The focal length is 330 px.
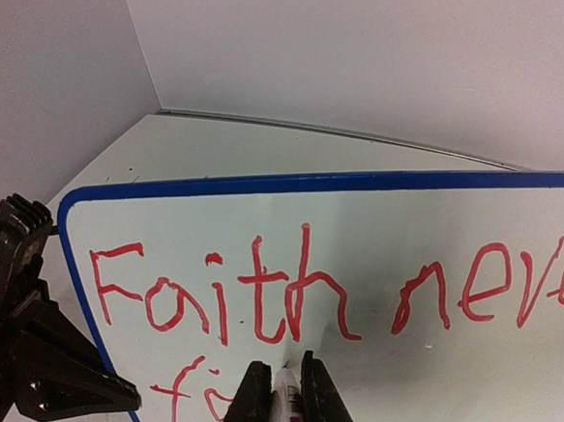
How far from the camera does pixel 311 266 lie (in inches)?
4.74

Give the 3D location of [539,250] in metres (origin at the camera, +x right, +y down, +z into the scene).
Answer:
(0.102, 0.016, 0.105)

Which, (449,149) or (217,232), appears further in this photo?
(449,149)

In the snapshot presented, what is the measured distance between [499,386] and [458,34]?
384mm

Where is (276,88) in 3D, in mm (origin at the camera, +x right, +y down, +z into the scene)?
(-10, -203, 527)

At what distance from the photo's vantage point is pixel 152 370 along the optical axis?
5.96 inches

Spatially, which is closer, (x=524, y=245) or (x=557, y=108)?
(x=524, y=245)

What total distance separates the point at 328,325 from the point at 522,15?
40.3 centimetres

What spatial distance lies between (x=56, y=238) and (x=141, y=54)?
0.415 m

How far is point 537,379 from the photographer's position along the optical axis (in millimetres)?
119

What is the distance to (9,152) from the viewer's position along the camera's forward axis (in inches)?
16.13

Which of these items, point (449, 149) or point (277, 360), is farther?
point (449, 149)

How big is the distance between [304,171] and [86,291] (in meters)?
0.334

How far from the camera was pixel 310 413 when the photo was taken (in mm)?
70

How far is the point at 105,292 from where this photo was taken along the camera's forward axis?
0.142 meters

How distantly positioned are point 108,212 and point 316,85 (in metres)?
0.427

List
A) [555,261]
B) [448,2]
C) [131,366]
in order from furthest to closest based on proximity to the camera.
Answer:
1. [448,2]
2. [131,366]
3. [555,261]

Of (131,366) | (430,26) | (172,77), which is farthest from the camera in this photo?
(172,77)

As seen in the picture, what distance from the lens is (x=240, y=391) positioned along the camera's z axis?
0.250 ft

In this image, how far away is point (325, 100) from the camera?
1.639ft

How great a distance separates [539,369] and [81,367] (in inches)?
9.69

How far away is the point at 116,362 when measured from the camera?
0.512 feet

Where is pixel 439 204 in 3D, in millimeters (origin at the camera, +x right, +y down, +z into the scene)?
(54, -2, 107)
